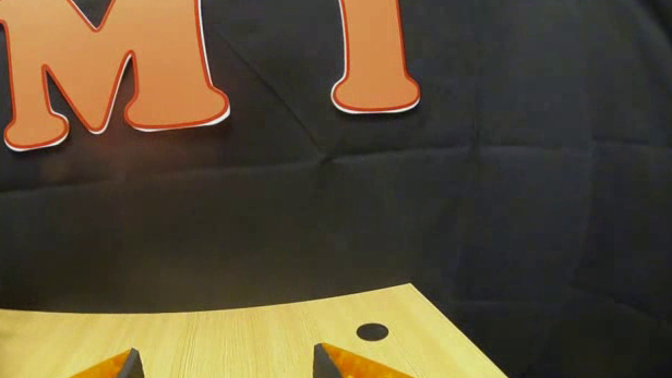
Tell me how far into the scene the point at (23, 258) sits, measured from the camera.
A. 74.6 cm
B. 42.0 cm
B.
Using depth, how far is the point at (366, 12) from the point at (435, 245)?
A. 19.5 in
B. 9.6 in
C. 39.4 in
A.
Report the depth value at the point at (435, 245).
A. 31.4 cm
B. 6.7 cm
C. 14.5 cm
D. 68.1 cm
D.
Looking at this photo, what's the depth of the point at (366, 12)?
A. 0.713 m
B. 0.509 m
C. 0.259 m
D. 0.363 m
B.
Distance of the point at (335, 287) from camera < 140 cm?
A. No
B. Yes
B.
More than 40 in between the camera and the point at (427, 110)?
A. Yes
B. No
B.
